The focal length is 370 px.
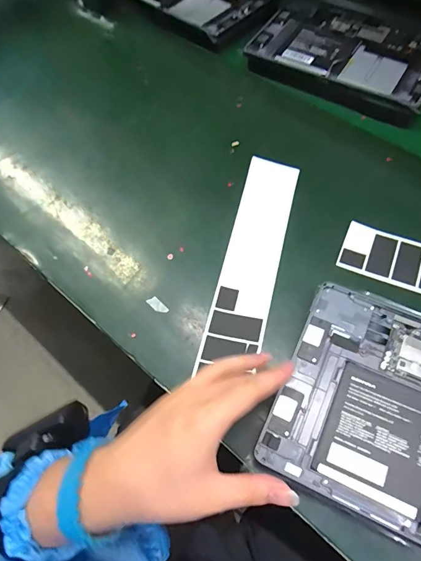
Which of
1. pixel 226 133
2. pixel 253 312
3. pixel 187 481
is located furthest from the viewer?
pixel 226 133

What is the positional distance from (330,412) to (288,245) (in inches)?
6.98

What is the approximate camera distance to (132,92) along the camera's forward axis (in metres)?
0.524

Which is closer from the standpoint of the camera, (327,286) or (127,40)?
(327,286)

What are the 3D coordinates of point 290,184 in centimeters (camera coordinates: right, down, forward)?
(9.3, -11.0, 41.9)

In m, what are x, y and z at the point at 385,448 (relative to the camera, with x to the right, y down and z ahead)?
(0.135, 0.129, 0.268)

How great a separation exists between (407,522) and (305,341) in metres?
0.148

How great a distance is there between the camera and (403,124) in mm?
456

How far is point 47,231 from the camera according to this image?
0.432 meters

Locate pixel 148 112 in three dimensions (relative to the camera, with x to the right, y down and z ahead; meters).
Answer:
(-0.081, -0.225, 0.504)

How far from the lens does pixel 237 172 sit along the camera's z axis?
1.429 feet

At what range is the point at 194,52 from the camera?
0.552 metres

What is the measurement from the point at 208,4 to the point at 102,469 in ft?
2.164

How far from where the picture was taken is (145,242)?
16.30 inches

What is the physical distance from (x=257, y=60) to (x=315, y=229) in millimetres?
297

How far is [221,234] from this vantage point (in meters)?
0.400

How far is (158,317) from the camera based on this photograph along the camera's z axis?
36.7 centimetres

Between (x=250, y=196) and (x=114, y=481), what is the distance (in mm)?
305

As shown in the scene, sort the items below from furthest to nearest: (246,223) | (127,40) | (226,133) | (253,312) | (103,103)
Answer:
(127,40)
(103,103)
(226,133)
(246,223)
(253,312)

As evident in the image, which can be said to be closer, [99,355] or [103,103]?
[103,103]

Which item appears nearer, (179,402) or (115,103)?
(179,402)

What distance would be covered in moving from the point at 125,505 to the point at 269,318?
0.637ft

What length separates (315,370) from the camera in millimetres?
302
